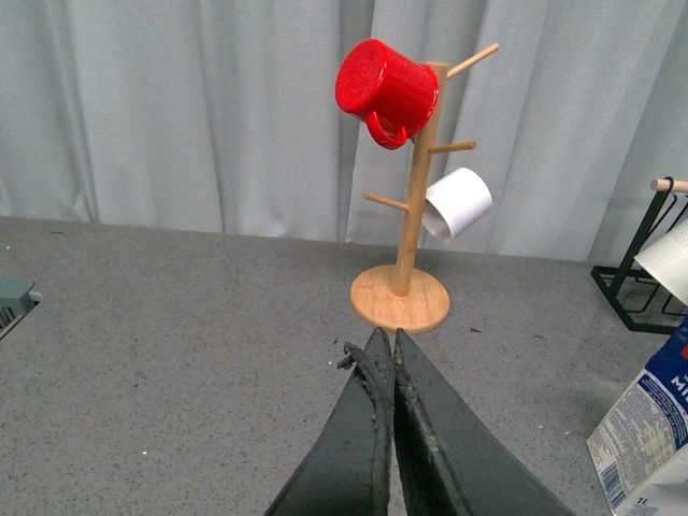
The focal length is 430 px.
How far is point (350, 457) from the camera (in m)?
0.062
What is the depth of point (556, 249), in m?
0.685
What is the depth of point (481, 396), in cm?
44.9
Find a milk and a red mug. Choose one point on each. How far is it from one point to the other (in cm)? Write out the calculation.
Milk: pixel (643, 430), depth ≈ 33.9 cm
Red mug: pixel (385, 86), depth ≈ 36.1 cm
Gap across the image ≈ 34.9 cm
Depth gap = 36.1 - 33.9 = 2.2 cm
Distance = √(gap across the image² + depth gap²) = √(34.9² + 2.2²) = 35.0 cm
